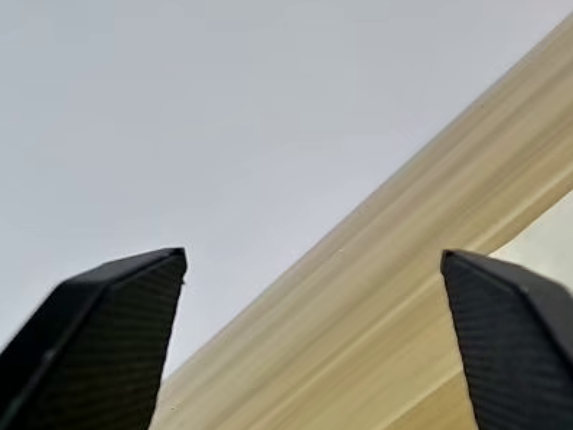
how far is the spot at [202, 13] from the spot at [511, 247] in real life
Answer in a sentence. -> The spot at [202, 13] lies at a distance from the spot at [511, 247] of about 464 mm.
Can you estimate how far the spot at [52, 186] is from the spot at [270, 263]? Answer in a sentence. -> The distance separating the spot at [270, 263] and the spot at [52, 186] is roughly 329 mm.
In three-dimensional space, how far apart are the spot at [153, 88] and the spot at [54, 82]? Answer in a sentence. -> Between the spot at [153, 88] and the spot at [54, 82], the distance is 133 mm.
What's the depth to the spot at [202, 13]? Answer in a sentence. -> The camera sees the spot at [202, 13] at a depth of 559 mm.
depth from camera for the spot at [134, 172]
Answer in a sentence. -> Seen from the camera, the spot at [134, 172] lies at a depth of 627 mm.
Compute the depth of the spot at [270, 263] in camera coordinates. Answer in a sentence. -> Along the camera's viewing axis, the spot at [270, 263] is 660 mm out.
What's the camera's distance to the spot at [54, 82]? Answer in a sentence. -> From the viewpoint of this photo, the spot at [54, 82] is 597 mm away.
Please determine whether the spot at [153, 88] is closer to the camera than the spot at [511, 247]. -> No
